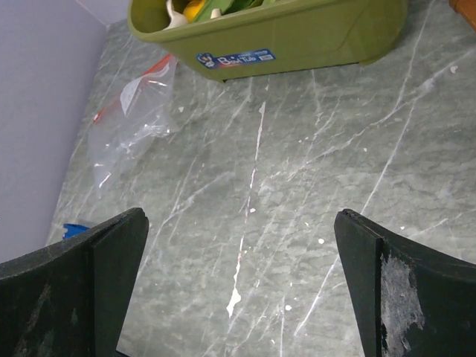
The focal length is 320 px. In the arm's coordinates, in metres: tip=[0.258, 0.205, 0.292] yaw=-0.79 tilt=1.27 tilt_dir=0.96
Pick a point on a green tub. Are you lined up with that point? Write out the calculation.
Green tub: at (291, 35)
Going straight down, the gripper lands at: (365, 264)
Gap right in the picture ≈ -0.033 m
Gap up in the picture ≈ 0.261 m
Picture right, in the arm's axes = (cos(yaw), sin(yaw)) = (cos(-0.79), sin(-0.79)) = (0.704, -0.710)
Picture up, in the arm's axes = (-sin(yaw), cos(yaw)) = (0.710, 0.704)
Move = gap right × picture right + gap up × picture up = -0.033 × (0.704, -0.710) + 0.261 × (0.710, 0.704) = (0.162, 0.207) m
New position = tip + move = (0.258, 0.205) + (0.162, 0.207) = (0.420, 0.412) m
Length of the move = √(0.162² + 0.207²) = 0.263 m
Lined up (within 0.02 m)? 0.263 ≥ 0.02, so no
